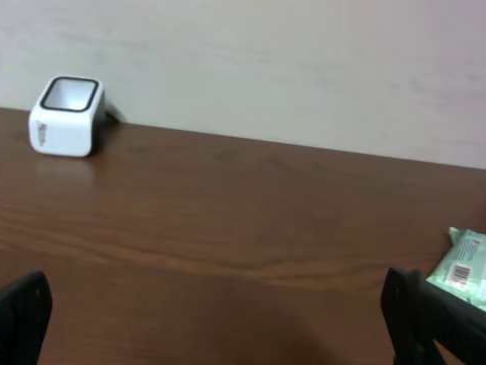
(1) Question for the scene: gripper goes 10 cm ahead in its facing direction — is the green packet still beyond it? True or false?
Solution: true
(2) Does the green packet lie left or right of the jaws?
Solution: right
(3) Relative to the gripper, is the scanner on the left? True or false?
Solution: true
(4) What's the distance from my viewpoint to the scanner? A rough figure will do.
Solution: ~45 cm
